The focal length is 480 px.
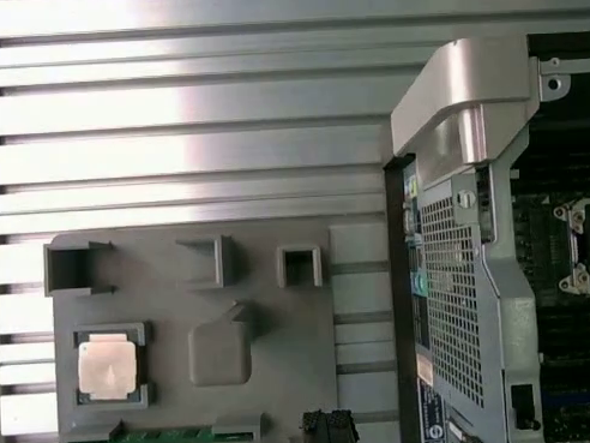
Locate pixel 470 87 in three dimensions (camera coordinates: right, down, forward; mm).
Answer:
(80, -61, 218)

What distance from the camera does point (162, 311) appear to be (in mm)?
368

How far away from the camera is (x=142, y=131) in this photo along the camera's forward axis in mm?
387

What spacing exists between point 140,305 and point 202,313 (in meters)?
0.048

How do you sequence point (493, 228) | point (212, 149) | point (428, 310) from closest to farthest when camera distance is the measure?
point (493, 228)
point (428, 310)
point (212, 149)

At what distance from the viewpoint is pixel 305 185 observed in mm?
384

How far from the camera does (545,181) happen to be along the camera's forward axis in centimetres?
36.5

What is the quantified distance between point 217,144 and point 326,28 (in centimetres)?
13.0

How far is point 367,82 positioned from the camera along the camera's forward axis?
1.284ft

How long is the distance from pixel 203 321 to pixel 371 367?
0.452 feet

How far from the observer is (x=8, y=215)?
38.2 cm

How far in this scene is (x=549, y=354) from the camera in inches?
13.97

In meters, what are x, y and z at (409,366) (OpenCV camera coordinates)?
(0.087, 0.110, 0.356)

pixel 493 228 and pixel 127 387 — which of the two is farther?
pixel 127 387

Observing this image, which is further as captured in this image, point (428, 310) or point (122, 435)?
point (122, 435)

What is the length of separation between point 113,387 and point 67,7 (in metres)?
0.305

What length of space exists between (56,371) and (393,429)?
0.269 metres

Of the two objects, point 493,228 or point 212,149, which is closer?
point 493,228

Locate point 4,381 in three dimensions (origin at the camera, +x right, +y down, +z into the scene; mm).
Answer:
(-231, 127, 369)

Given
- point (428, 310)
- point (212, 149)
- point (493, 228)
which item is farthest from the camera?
point (212, 149)

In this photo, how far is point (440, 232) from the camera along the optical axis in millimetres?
287

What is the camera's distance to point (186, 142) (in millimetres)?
386

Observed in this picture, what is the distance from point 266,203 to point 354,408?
177 millimetres
